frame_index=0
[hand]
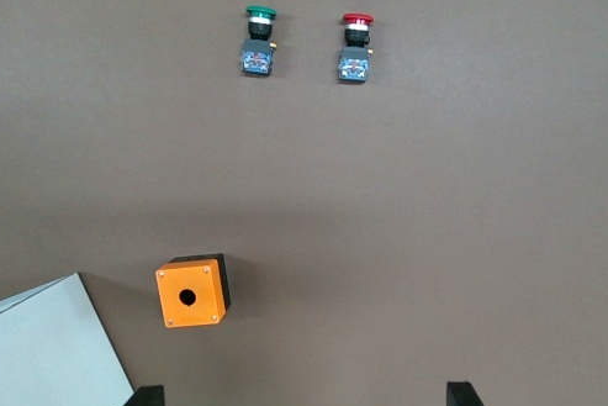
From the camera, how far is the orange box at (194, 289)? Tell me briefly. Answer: Around 603 millimeters.
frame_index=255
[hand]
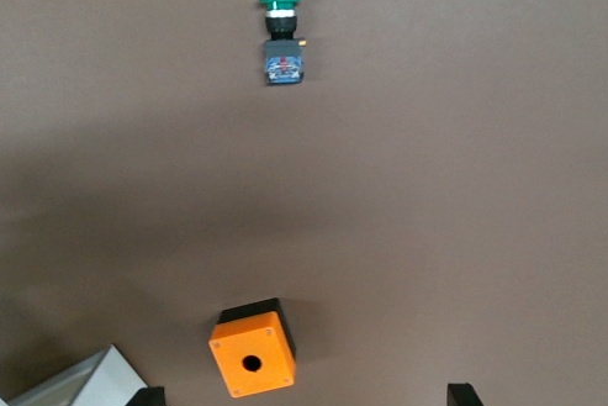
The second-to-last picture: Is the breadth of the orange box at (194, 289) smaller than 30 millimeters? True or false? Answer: False.
